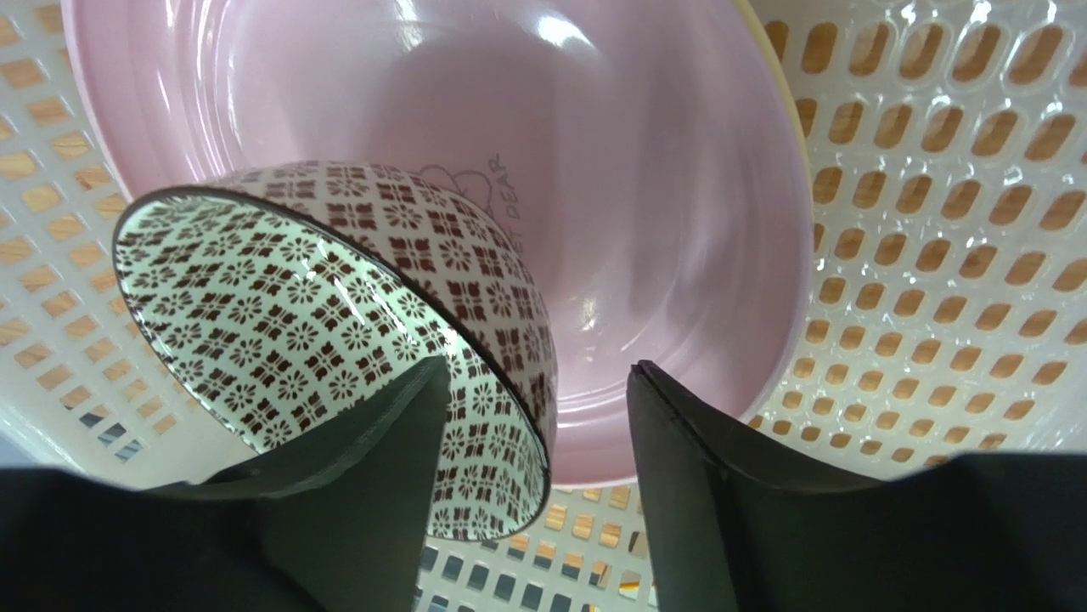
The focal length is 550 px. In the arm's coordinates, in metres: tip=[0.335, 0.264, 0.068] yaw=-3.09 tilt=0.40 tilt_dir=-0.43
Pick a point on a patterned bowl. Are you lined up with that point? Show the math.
Patterned bowl: pixel (320, 280)
Where the gripper would land: (577, 284)
Gap right in the picture ≈ -0.074 m
Gap up in the picture ≈ 0.006 m
Picture right, in the arm's axes = (cos(yaw), sin(yaw)) = (cos(-3.09), sin(-3.09)) = (-0.999, -0.052)
Picture up, in the arm's axes = (-sin(yaw), cos(yaw)) = (0.052, -0.999)
Move = gap right × picture right + gap up × picture up = -0.074 × (-0.999, -0.052) + 0.006 × (0.052, -0.999) = (0.074, -0.002) m
Goal = tip + move = (0.335, 0.264) + (0.074, -0.002) = (0.409, 0.262) m
Distance to move = √(0.074² + (-0.002)²) = 0.074 m
Lined up (within 0.02 m)? 0.074 ≥ 0.02, so no
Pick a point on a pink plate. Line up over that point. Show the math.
Pink plate: pixel (611, 190)
Where the gripper would land: (577, 284)
Gap right in the picture ≈ 0.008 m
Gap up in the picture ≈ 0.035 m
Picture right, in the arm's axes = (cos(yaw), sin(yaw)) = (cos(-3.09), sin(-3.09)) = (-0.999, -0.052)
Picture up, in the arm's axes = (-sin(yaw), cos(yaw)) = (0.052, -0.999)
Move = gap right × picture right + gap up × picture up = 0.008 × (-0.999, -0.052) + 0.035 × (0.052, -0.999) = (-0.006, -0.035) m
Goal = tip + move = (0.335, 0.264) + (-0.006, -0.035) = (0.329, 0.229) m
Distance to move = √((-0.006)² + (-0.035)²) = 0.036 m
Already lined up (within 0.02 m)? 0.036 ≥ 0.02, so no
